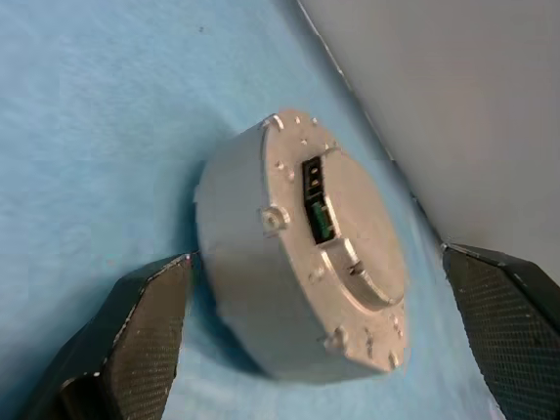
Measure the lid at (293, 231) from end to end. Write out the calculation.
Real size ~ 8.6 cm
Edges: (260, 122), (340, 380)
Size in pixels = sqrt((340 - 260)**2 + (380 - 122)**2) = 270 px
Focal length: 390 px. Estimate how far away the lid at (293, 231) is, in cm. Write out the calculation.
Depth = focal length * real size / size in pixels = 390 * 8.6 / 270 = 12.4 cm
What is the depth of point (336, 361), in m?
0.113
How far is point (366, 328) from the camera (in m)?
0.122
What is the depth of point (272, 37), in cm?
28.2
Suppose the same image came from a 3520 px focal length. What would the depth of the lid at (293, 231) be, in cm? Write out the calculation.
Depth = focal length * real size / size in pixels = 3520 * 8.6 / 270 = 112.1 cm
